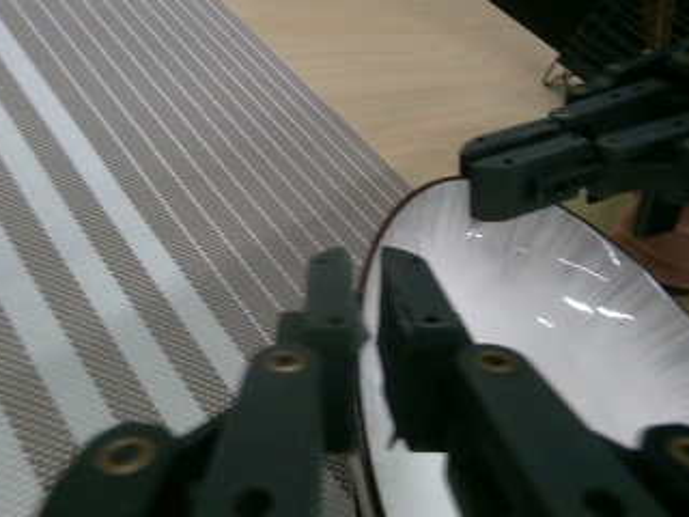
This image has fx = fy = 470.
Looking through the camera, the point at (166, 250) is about one hundred seventy-eight millimetres away.
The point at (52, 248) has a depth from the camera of one hundred fifty-nine millimetres.
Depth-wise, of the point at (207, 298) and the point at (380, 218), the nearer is the point at (207, 298).
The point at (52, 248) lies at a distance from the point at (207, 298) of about fifty-seven millimetres.
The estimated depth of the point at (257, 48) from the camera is three hundred eleven millimetres.
